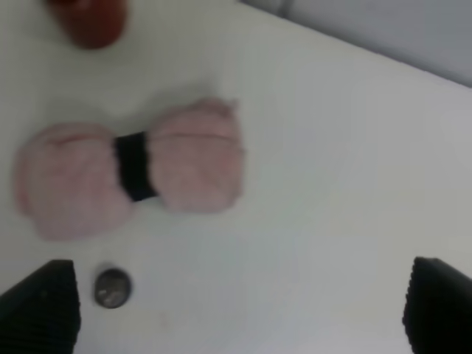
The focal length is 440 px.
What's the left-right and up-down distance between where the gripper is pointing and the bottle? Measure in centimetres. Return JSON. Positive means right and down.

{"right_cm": -11.4, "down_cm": -5.2}

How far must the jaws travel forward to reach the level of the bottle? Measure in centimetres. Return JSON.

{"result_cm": 27.6}

